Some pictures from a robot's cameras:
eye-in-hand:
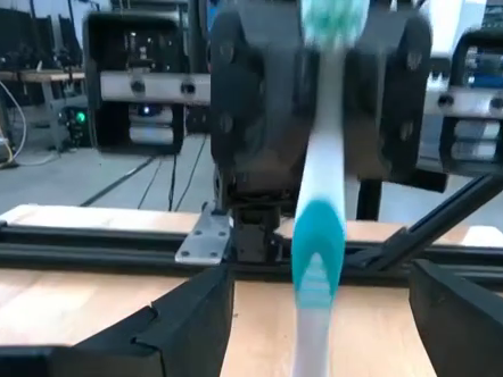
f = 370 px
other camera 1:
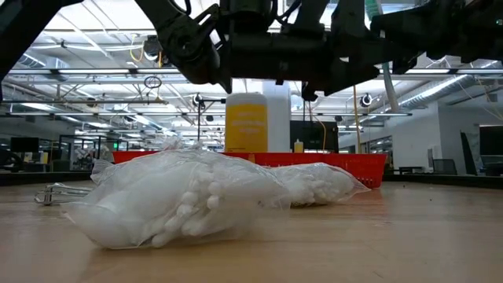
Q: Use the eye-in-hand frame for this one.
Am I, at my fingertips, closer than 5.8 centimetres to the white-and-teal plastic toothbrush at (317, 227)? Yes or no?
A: yes
